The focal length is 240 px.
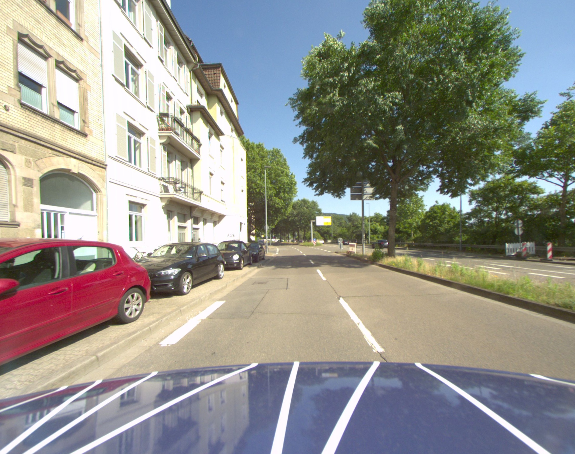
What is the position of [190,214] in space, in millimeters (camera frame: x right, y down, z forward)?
(-6984, -891, 17527)

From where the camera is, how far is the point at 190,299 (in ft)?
21.3

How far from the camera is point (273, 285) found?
8.74 meters

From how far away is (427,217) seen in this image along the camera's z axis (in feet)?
112

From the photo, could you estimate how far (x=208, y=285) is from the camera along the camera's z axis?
859 cm

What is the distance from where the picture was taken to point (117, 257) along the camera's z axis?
440 cm

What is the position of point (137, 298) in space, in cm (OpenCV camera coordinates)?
(-282, 136, 451)

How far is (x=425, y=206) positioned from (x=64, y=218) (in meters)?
46.3

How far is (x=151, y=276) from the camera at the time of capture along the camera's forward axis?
19.3 feet

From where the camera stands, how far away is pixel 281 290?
7.82 m

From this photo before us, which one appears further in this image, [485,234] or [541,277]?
[485,234]

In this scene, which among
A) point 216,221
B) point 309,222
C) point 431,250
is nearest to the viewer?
point 216,221

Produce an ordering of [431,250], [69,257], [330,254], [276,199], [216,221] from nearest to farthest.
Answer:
[69,257], [216,221], [330,254], [431,250], [276,199]

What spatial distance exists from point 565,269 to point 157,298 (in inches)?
793

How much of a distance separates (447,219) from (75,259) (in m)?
37.0

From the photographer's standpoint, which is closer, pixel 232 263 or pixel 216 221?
pixel 232 263

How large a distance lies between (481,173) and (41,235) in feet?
57.8

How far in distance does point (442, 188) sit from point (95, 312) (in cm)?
1706

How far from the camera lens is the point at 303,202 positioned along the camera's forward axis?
2570 inches

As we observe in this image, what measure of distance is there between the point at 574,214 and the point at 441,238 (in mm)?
14236

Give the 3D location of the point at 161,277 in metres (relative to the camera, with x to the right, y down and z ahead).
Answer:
(-3.10, 1.25, 5.91)

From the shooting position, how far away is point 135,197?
11812 millimetres

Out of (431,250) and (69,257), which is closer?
(69,257)
